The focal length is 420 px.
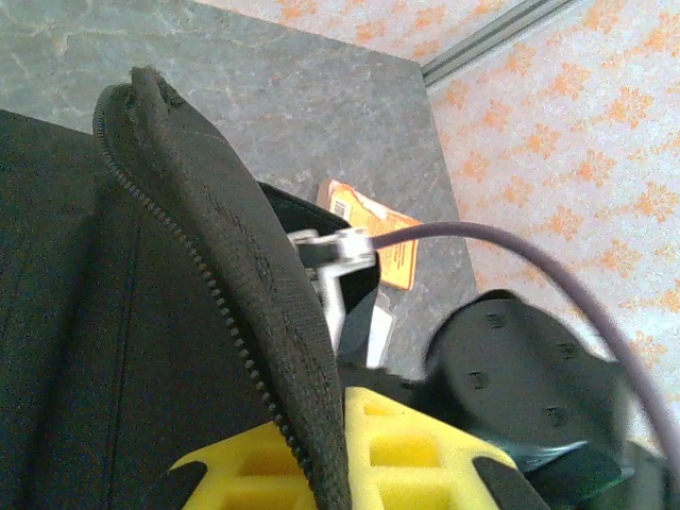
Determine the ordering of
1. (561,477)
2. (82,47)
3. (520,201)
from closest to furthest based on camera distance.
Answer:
(561,477) → (82,47) → (520,201)

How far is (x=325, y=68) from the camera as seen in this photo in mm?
606

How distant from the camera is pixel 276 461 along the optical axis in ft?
0.233

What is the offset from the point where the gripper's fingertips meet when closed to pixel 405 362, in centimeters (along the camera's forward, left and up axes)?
(50.4, -10.0, -11.8)

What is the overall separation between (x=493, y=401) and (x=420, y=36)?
695 mm

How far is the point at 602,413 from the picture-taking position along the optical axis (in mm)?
136

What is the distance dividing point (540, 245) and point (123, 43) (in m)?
0.661

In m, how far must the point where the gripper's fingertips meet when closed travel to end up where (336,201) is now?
0.449

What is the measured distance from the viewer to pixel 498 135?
73.5 cm

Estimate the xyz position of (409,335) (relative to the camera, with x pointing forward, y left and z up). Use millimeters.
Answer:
(616, -110, -117)

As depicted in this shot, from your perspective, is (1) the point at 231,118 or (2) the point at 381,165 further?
(2) the point at 381,165

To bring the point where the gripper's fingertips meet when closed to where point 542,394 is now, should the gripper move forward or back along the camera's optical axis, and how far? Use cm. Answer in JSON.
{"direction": "forward", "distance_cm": 4.5}

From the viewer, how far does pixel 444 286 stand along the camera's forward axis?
696mm

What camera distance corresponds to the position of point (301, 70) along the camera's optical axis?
0.572 metres

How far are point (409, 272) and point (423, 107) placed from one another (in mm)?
333

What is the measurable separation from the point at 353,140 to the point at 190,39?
0.251 meters

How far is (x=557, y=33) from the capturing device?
0.646 m

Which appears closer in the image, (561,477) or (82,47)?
(561,477)

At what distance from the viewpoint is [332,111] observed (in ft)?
1.958

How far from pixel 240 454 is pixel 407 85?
76.3cm

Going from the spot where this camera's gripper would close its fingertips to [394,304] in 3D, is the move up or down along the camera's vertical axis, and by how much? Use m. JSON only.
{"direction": "down", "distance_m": 0.036}

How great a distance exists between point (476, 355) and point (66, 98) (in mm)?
408

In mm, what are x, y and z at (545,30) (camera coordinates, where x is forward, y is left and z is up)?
(657, -335, 359)

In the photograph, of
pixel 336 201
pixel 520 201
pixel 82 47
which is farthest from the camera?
pixel 520 201

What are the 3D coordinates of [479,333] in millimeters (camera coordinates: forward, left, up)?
(152, -53, -28)

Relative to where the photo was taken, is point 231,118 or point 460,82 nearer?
point 231,118

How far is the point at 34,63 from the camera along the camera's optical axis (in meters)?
0.361
